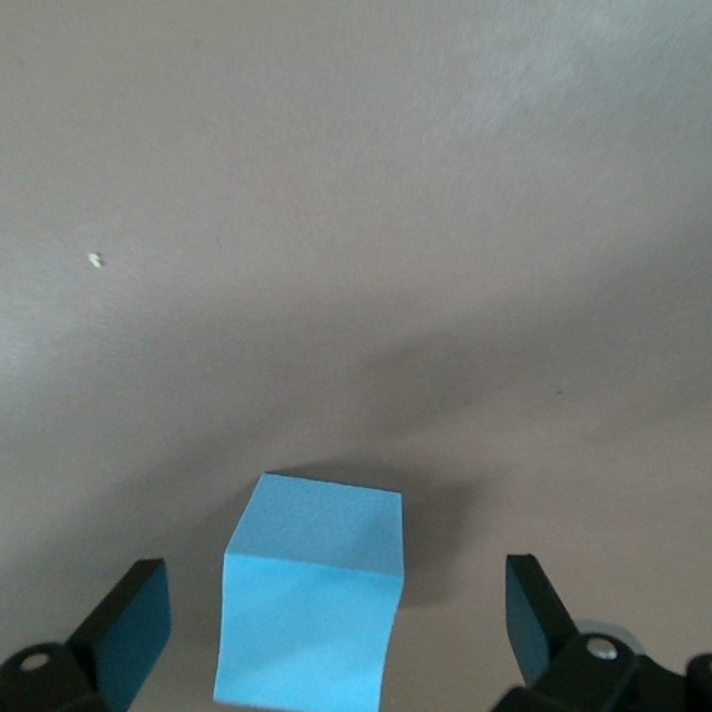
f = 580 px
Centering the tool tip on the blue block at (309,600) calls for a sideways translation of 1 cm left.
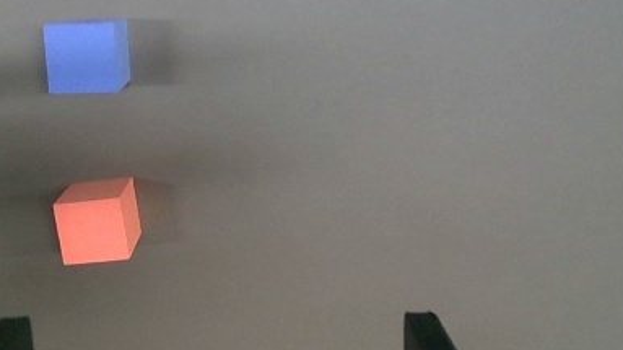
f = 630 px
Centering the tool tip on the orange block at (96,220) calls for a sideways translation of 13 cm left.
